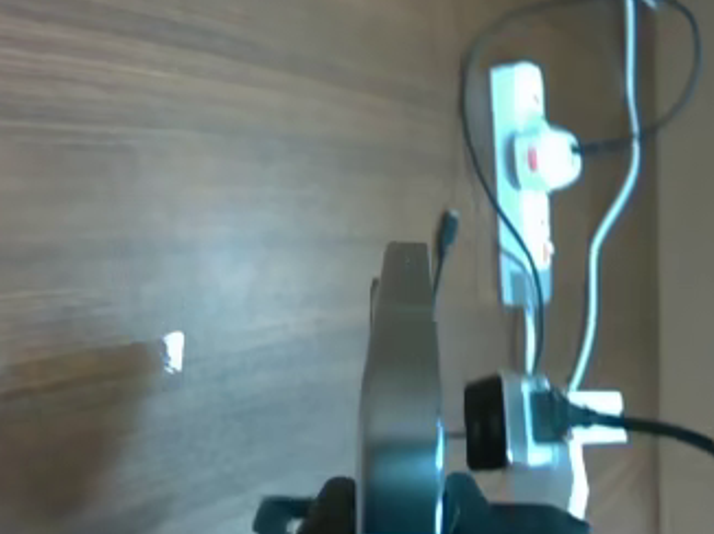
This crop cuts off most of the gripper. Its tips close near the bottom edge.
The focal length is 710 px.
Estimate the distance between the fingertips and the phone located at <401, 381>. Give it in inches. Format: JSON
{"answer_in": 1.1}
